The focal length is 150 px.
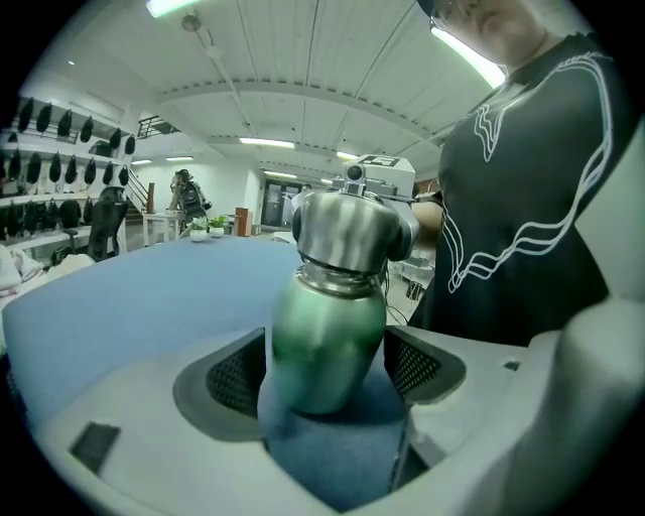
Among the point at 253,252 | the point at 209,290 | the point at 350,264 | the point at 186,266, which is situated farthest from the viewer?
the point at 253,252

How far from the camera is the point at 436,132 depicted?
1.85 meters

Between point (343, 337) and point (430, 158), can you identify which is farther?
point (430, 158)

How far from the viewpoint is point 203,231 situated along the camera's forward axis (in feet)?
1.49

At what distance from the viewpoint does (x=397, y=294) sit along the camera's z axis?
2412 mm

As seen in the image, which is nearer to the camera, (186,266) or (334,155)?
(186,266)

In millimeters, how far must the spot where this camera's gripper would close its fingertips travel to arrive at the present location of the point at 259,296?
169

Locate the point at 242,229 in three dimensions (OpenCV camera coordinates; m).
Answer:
(-2.875, -0.900, 4.854)

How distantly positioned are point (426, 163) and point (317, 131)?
107.60 inches

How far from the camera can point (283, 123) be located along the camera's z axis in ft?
8.34

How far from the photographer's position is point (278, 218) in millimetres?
5078

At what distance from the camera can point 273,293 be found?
25.2cm

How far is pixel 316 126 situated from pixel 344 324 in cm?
368.0

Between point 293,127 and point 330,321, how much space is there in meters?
3.89

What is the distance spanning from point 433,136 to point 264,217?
509.2 cm

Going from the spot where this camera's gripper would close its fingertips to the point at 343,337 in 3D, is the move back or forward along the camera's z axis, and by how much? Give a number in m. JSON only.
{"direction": "back", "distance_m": 0.031}

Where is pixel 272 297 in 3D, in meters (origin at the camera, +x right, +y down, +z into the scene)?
(-0.087, 0.071, 0.238)

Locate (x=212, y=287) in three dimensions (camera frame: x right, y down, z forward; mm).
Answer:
(-191, 55, 219)

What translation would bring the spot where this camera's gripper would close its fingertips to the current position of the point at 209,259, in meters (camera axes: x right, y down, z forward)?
(-0.305, -0.042, 0.224)

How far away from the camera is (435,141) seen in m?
1.93

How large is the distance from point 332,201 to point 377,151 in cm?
420.4

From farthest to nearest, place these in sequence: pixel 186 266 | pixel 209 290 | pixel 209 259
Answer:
1. pixel 209 259
2. pixel 186 266
3. pixel 209 290

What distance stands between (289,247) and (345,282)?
0.60 m

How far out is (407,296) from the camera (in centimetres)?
237.8

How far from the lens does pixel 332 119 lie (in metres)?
2.28

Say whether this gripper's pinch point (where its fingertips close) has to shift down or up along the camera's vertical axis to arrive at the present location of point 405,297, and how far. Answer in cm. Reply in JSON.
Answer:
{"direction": "down", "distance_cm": 66.6}

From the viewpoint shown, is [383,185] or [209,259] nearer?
[383,185]
